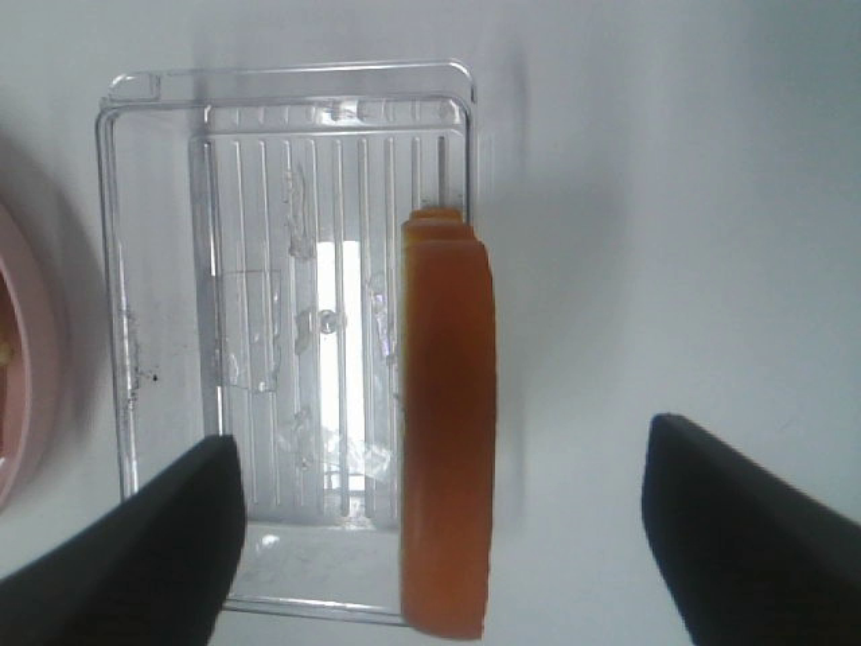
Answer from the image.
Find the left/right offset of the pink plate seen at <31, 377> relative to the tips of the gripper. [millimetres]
Left: 157 millimetres
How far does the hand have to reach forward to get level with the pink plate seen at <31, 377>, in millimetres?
Roughly 144 millimetres
